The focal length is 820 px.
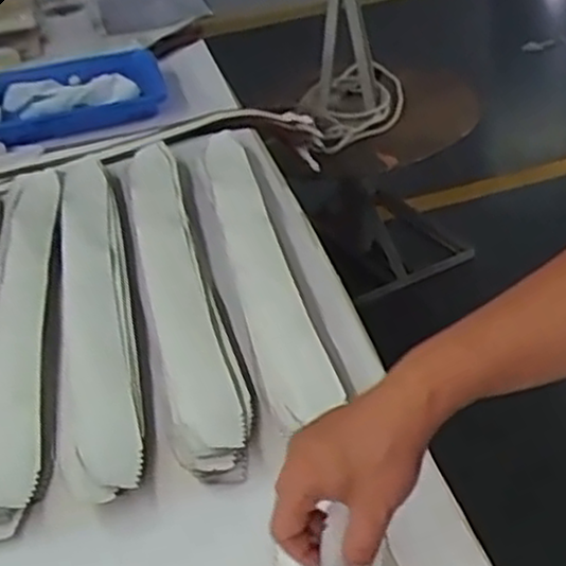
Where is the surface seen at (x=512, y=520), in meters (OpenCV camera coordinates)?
(0.149, 0.154, 0.526)

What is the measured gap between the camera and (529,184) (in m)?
2.263

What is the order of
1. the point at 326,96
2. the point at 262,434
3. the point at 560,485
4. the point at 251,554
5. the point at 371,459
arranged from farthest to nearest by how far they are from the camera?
1. the point at 326,96
2. the point at 262,434
3. the point at 251,554
4. the point at 560,485
5. the point at 371,459

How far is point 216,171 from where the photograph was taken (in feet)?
3.437

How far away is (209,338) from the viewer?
2.562 feet

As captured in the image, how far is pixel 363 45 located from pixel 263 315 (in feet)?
4.169

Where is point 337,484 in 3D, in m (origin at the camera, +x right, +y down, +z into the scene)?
(0.032, 0.117, 0.473)

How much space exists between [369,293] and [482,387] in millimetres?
1512

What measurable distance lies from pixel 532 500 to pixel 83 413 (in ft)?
1.247

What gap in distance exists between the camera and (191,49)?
1363 mm

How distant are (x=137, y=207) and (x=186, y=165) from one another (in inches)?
7.76

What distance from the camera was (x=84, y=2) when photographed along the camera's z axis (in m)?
1.583

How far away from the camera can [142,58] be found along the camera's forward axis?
50.53 inches

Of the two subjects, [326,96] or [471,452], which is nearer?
[471,452]

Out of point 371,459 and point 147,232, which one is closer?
point 371,459

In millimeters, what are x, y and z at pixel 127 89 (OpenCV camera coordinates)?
(-223, -277, 1201)

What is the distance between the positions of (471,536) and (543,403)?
10.1cm

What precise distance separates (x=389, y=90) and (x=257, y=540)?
65.29 inches

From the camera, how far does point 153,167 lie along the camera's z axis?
40.03 inches

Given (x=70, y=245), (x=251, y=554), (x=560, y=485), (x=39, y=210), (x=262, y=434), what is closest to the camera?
(x=560, y=485)

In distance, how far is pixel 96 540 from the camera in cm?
61.0

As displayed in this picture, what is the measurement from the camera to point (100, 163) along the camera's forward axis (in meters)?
1.065

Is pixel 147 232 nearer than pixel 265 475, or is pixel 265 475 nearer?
pixel 265 475
